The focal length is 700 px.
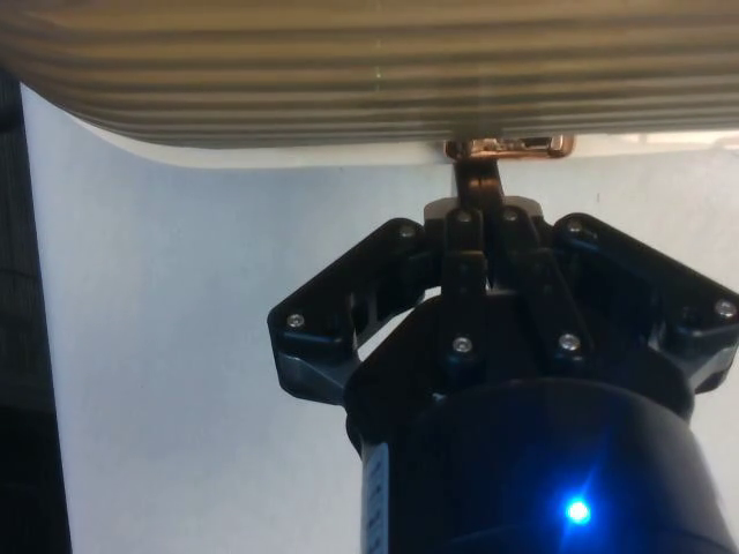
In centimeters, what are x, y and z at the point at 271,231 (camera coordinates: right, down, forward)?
(-6.1, -3.6, 43.2)

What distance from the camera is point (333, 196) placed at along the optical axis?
41.9cm

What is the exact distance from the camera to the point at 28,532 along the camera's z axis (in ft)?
4.945

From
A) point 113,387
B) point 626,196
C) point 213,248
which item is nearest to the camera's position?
point 626,196

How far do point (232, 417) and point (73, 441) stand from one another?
0.123 meters

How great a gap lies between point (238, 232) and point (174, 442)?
173mm

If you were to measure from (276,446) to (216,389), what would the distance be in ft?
0.198

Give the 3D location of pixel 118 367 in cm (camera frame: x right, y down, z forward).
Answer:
(-17.3, 5.4, 48.4)

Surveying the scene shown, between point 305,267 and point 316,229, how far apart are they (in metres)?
0.027

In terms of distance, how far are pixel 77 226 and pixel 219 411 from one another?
0.155m

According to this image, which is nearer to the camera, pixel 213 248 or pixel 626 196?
pixel 626 196

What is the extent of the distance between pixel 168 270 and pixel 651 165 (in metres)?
0.297

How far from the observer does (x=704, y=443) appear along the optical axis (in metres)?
0.471

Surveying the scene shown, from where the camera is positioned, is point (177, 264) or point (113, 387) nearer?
point (177, 264)

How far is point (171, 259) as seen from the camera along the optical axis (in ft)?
1.463

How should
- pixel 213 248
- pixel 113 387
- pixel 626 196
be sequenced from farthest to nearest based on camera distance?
pixel 113 387
pixel 213 248
pixel 626 196

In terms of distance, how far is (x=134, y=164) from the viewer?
1.385ft

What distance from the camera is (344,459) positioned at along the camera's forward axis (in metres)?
0.502

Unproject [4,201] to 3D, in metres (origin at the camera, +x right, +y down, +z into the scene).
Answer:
(-0.674, -0.161, 1.300)

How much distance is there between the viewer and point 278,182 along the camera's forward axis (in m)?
0.419

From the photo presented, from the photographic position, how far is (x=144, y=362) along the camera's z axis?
480 millimetres

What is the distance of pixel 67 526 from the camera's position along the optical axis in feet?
1.822
